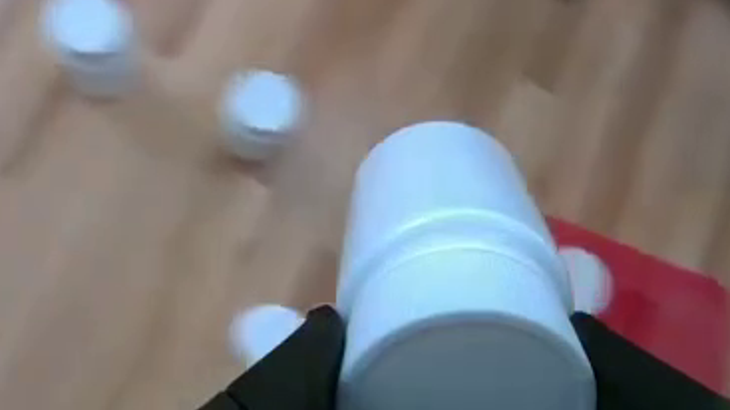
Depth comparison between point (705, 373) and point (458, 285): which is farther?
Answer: point (705, 373)
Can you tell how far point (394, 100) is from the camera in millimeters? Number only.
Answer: 471
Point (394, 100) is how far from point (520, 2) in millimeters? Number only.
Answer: 142
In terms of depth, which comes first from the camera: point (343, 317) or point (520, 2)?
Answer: point (343, 317)
